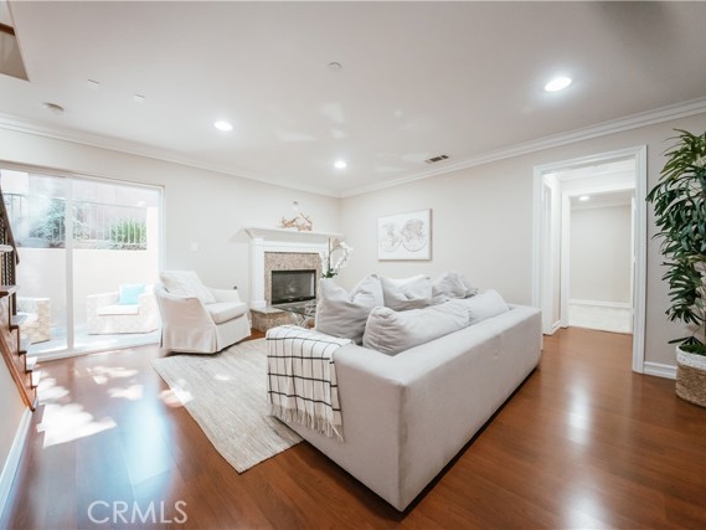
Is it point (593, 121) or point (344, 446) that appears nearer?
point (344, 446)

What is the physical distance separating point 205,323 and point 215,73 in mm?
2379

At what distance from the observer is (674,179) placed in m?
2.29

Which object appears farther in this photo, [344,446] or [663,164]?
[663,164]

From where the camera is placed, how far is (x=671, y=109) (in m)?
2.63

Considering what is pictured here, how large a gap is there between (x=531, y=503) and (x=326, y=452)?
3.19 ft

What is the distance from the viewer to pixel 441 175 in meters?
4.26

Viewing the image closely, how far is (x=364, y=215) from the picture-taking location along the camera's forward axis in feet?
17.6

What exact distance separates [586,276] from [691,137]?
522cm

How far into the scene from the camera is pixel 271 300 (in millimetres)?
4656

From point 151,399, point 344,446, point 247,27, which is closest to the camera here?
point 344,446

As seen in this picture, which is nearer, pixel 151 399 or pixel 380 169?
pixel 151 399

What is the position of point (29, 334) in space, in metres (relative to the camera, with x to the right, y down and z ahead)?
(-3.57, 0.76, 2.95)

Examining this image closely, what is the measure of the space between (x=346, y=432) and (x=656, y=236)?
325cm

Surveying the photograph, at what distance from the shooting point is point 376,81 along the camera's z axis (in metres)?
2.19

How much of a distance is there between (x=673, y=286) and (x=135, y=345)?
5.52 m

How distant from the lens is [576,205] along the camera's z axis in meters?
6.38

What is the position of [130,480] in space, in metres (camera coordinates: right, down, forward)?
(-1.11, 1.07, 1.36)

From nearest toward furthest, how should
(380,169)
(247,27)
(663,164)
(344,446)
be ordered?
(344,446), (247,27), (663,164), (380,169)

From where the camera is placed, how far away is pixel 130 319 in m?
3.74

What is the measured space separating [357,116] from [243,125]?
3.93 feet

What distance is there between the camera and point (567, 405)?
2160 millimetres

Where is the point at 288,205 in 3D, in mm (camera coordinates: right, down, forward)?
(-1175, -1070, 4968)
